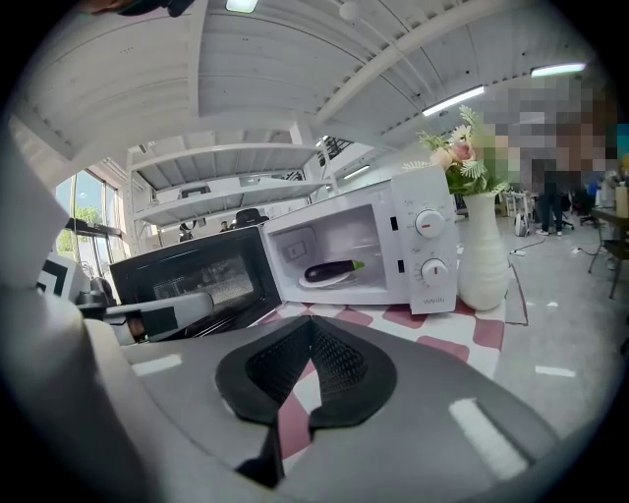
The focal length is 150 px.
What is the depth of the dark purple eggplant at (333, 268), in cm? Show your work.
Physical size ≈ 14.5 cm
Edges: (305, 278), (357, 260)
Size in pixels = √((357 - 305)² + (278 - 260)²) = 55 px
Depth = focal length × physical size / size in pixels = 150 × 14.5 / 55 = 39.5 cm
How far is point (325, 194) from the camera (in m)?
1.998
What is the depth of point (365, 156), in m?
3.944
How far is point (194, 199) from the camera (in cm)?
96.6
